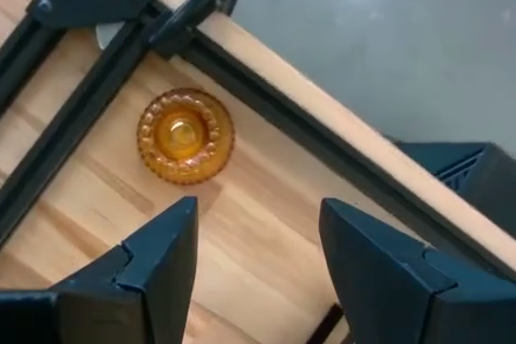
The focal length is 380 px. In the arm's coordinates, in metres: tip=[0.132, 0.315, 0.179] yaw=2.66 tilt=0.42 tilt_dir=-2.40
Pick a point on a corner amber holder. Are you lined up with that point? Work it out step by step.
Corner amber holder: at (185, 134)
Where the gripper would land: (205, 184)
Error right in the picture ~ -0.015 m
Error up in the picture ~ 0.036 m
Picture right, in the arm's axes = (cos(yaw), sin(yaw)) = (cos(2.66), sin(2.66)) = (-0.886, 0.463)
Picture up, in the arm's axes = (-sin(yaw), cos(yaw)) = (-0.463, -0.886)
Move = error right * picture right + error up * picture up = -0.015 * (-0.886, 0.463) + 0.036 * (-0.463, -0.886) = (-0.003, -0.039) m
Target = tip + move = (0.132, 0.315) + (-0.003, -0.039) = (0.129, 0.276) m
Distance to move = sqrt((-0.003)**2 + (-0.039)**2) = 0.039 m
Lined up (within 0.02 m)? 0.039 >= 0.02, so no
